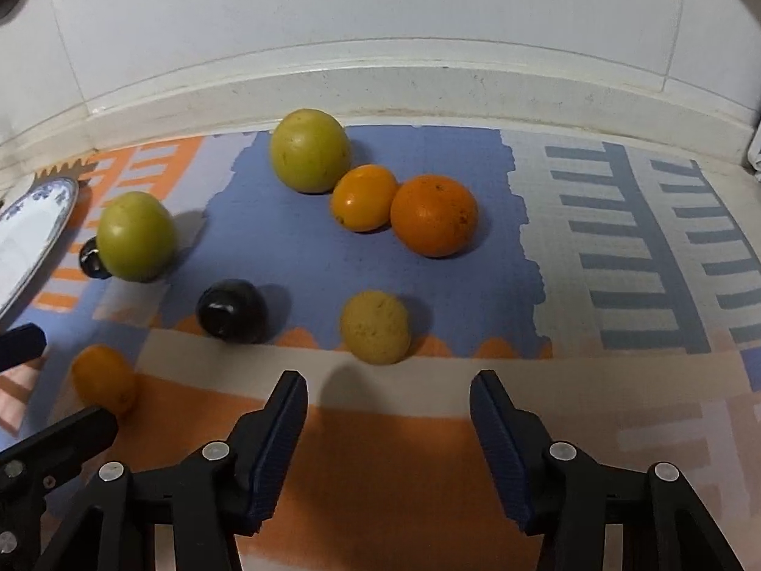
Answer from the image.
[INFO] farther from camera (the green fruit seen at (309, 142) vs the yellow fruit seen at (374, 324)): The green fruit
